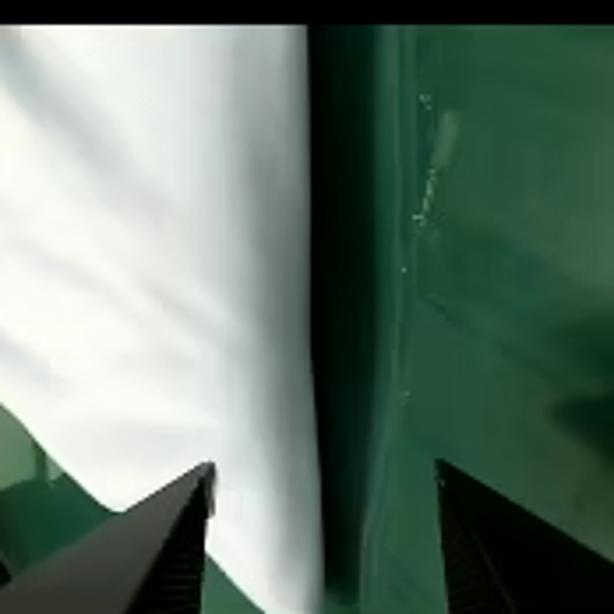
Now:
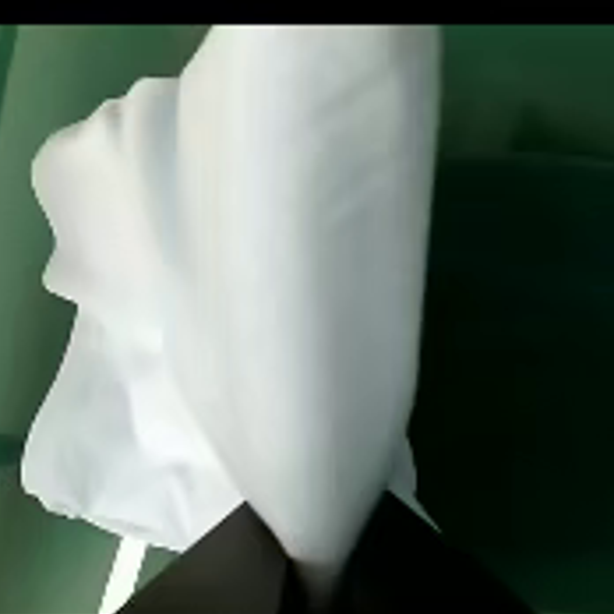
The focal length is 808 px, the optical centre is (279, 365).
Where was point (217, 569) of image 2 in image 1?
on the gripper
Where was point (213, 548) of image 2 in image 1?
on the gripper
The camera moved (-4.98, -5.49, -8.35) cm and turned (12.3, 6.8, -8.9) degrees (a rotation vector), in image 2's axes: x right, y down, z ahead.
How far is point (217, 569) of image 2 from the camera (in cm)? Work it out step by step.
Same point in image 1: it moves with the camera, so can't triangulate
Depth ≈ 11.6 cm
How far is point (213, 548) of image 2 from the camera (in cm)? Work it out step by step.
Same point in image 1: it moves with the camera, so can't triangulate
Depth ≈ 12.4 cm
